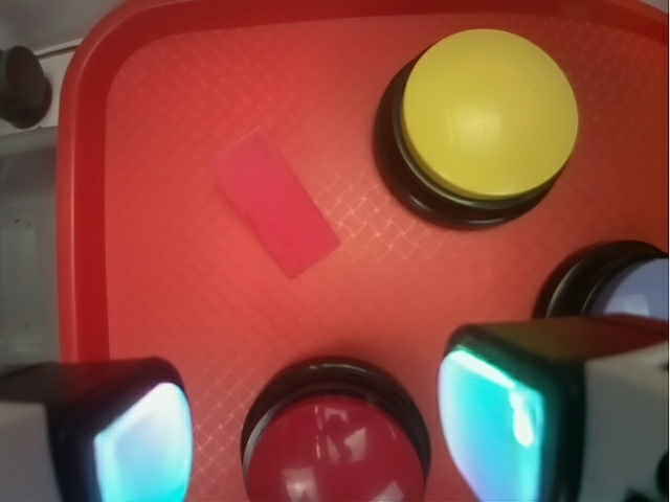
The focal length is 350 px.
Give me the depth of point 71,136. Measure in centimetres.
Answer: about 17 centimetres
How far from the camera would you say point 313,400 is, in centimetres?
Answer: about 13 centimetres
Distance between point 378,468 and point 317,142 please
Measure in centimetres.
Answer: about 15 centimetres
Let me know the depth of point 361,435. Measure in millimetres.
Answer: about 128 millimetres
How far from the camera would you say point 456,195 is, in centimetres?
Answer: about 13 centimetres
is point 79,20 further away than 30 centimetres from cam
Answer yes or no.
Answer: no
